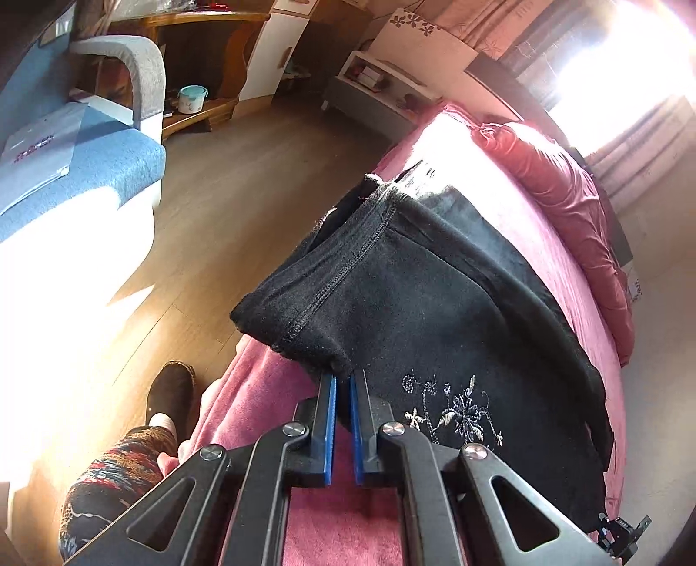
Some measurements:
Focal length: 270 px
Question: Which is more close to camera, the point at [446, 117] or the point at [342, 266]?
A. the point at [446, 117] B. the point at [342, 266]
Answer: B.

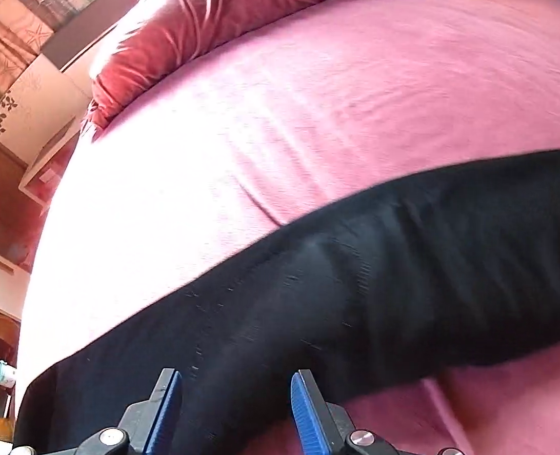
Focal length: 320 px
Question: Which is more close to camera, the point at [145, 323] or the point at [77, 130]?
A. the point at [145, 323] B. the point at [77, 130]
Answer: A.

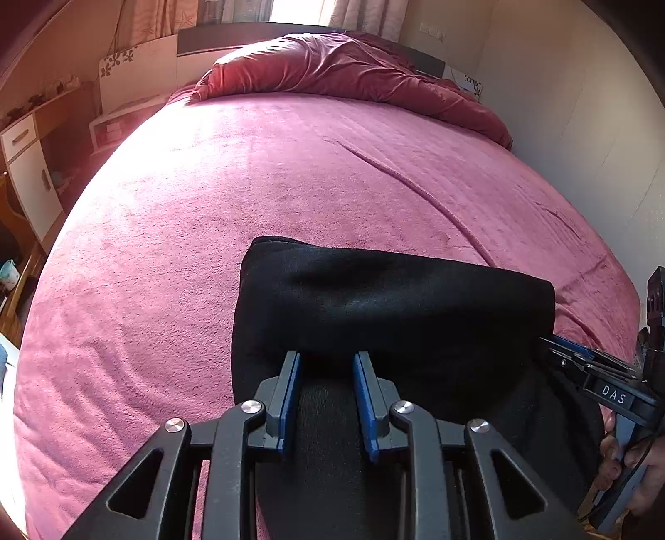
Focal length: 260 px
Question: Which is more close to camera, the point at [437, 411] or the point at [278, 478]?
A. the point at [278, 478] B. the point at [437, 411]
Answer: A.

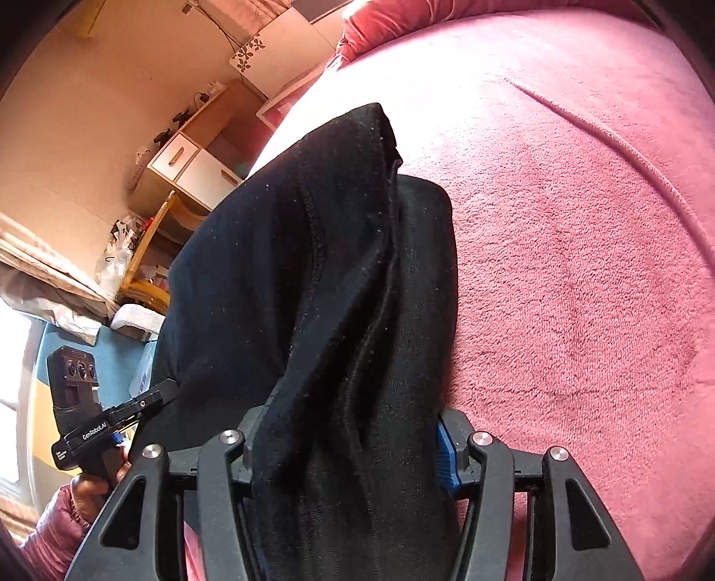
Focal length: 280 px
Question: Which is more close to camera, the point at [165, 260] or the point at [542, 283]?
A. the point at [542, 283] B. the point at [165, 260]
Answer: A.

